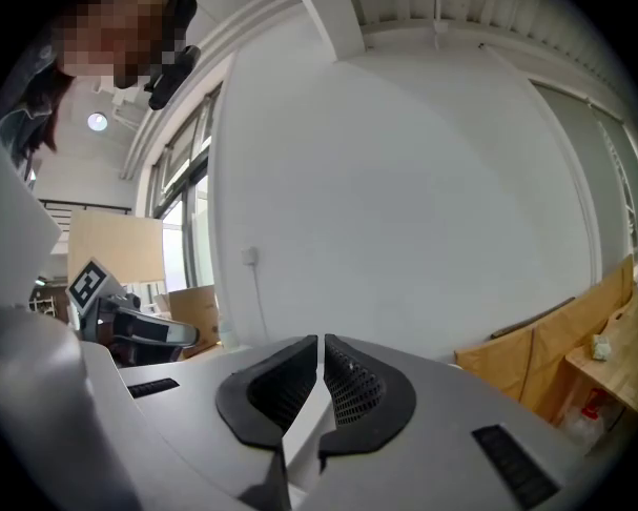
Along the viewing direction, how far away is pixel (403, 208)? 56.2cm.
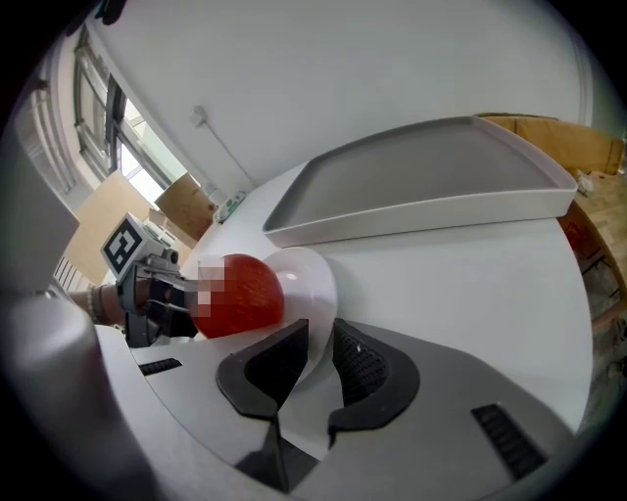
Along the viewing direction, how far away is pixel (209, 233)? 66.8cm.
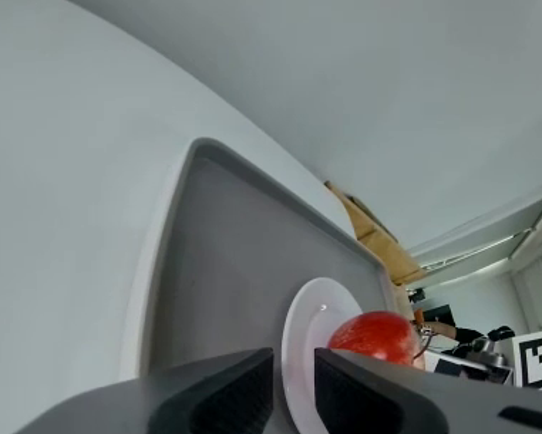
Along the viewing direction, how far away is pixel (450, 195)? 77.1cm.
